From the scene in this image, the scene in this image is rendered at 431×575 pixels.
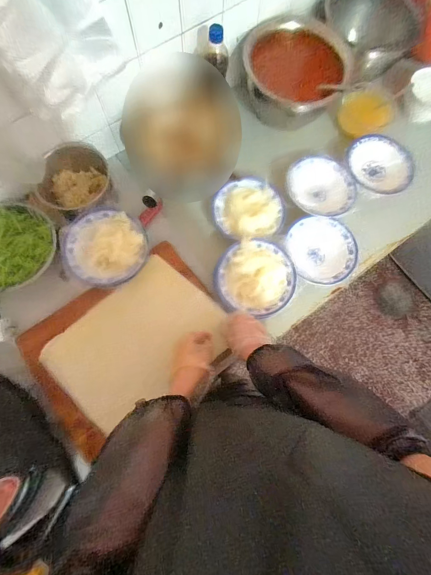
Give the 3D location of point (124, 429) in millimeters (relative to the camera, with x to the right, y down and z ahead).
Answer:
(-123, 192, 397)

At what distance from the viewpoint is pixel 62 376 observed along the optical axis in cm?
58.8

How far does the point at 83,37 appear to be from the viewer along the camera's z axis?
0.480 m

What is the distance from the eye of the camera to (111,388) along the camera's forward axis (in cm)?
59.4

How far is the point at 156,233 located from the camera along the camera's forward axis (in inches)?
28.04

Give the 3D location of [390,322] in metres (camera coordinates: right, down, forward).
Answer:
(0.853, 0.169, 1.434)

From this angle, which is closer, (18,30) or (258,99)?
(18,30)

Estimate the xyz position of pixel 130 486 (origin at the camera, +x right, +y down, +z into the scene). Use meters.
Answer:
(-0.098, 0.229, 0.336)

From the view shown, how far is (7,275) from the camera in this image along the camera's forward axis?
1.992ft

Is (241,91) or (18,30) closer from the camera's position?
(18,30)

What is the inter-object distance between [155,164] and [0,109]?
302 millimetres

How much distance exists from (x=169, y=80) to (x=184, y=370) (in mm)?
608

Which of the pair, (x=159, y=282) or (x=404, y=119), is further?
(x=404, y=119)

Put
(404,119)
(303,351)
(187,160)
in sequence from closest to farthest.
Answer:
(187,160) → (404,119) → (303,351)

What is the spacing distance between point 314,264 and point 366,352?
0.908 metres

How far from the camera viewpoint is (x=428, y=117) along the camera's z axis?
0.837m

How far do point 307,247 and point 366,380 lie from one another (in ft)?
3.166

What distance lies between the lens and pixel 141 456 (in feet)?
1.197

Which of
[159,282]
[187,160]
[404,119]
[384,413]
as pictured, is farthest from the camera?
[404,119]

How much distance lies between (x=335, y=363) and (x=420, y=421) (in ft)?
1.429

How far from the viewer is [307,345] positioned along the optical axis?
139.9cm

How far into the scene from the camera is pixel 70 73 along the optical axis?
19.37 inches

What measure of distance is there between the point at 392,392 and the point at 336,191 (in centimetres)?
108.7
